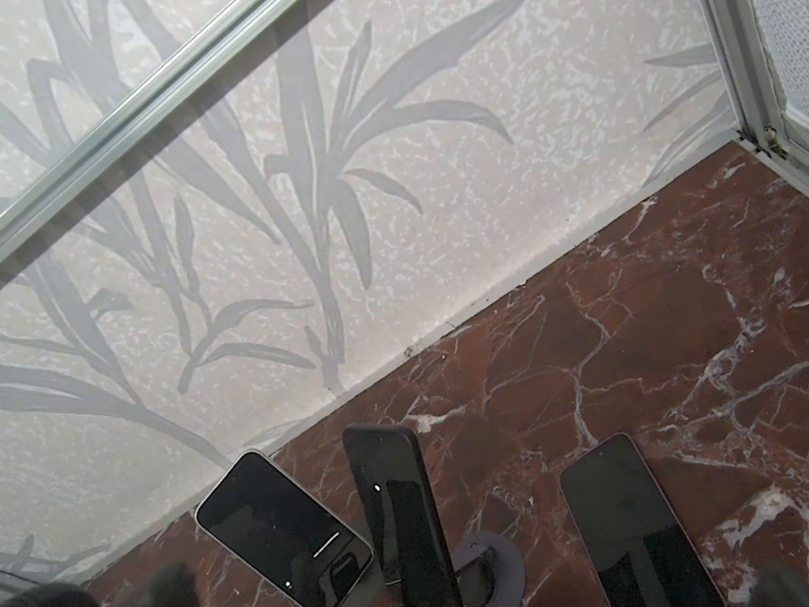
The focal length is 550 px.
Question: Does a move to the right take the gripper away from the marble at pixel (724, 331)?
Answer: No

Question: Does pushing the gripper 28 inches ahead make its fingertips undershoot the marble?
Answer: No

